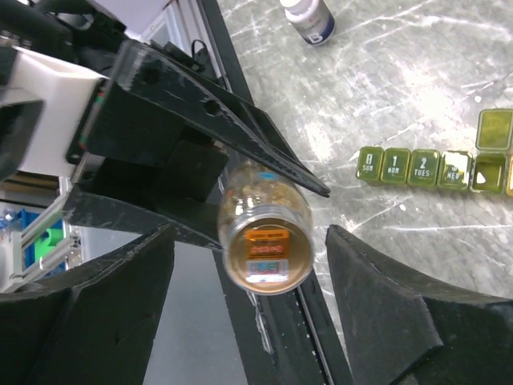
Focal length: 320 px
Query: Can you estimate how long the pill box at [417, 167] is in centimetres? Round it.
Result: 4
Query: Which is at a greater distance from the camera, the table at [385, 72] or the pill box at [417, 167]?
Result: table
